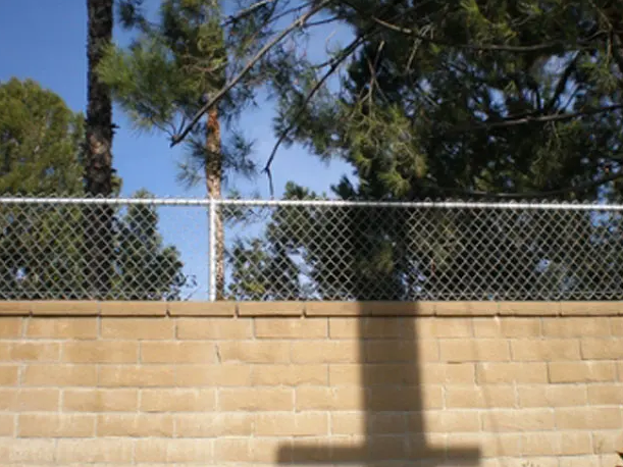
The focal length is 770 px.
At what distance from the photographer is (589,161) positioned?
9.08 m

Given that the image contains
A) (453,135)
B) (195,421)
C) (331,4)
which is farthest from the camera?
(453,135)

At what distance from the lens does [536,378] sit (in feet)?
17.1

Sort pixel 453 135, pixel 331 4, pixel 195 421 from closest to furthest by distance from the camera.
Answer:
pixel 195 421 → pixel 331 4 → pixel 453 135

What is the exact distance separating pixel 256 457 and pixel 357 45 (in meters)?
4.17

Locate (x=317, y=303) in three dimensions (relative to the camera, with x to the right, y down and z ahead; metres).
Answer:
(0.04, 0.47, 5.16)

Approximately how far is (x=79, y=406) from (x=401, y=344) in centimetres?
210

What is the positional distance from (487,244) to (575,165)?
3.87 metres

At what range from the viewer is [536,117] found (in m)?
8.27

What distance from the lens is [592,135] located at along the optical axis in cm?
932

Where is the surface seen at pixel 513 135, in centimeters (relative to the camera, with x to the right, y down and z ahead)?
(227, -110, 863)

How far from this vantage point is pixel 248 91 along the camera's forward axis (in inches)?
273

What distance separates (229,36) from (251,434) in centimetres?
338

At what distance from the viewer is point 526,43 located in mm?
7683

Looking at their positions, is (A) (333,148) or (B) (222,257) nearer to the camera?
(B) (222,257)

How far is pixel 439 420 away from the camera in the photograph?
16.6ft

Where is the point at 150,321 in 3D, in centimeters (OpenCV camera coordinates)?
(-105, 57, 506)

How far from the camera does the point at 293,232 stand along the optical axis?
214 inches

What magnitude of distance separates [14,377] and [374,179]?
13.6ft

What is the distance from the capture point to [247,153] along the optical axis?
7.26m

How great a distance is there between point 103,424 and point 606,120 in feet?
23.7

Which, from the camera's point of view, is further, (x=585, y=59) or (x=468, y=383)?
(x=585, y=59)

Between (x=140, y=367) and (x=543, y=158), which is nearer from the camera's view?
(x=140, y=367)
